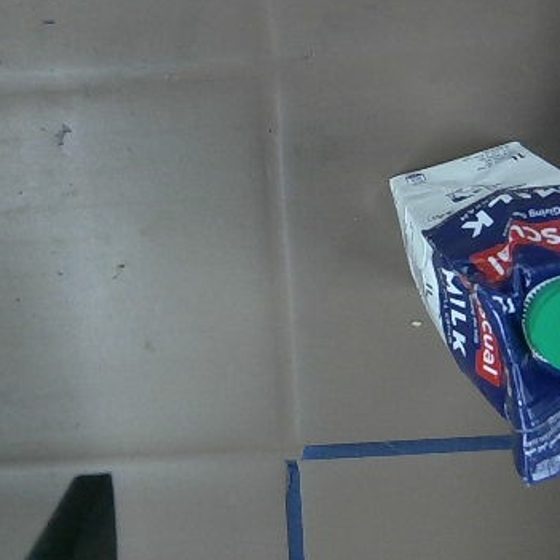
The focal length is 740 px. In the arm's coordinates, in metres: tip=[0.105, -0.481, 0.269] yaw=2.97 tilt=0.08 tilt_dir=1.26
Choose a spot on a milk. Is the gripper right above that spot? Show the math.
Milk: pixel (551, 318)
Where the gripper would land: (310, 238)
Offset right in the picture ≈ 0.073 m
Offset up in the picture ≈ 0.011 m, ignoring height (the point only appears below the landing spot because of the viewpoint)
Picture right, in the arm's axes = (cos(yaw), sin(yaw)) = (cos(2.97), sin(2.97)) = (-0.985, 0.171)
Picture up, in the arm's axes = (-sin(yaw), cos(yaw)) = (-0.171, -0.985)
Move = offset right × picture right + offset up × picture up = 0.073 × (-0.985, 0.171) + 0.011 × (-0.171, -0.985) = (-0.074, 0.002) m
New position = tip + move = (0.105, -0.481) + (-0.074, 0.002) = (0.031, -0.479) m
Length of the move = √((-0.074)² + 0.002²) = 0.074 m
Lined up (within 0.02 m)? 0.074 ≥ 0.02, so no
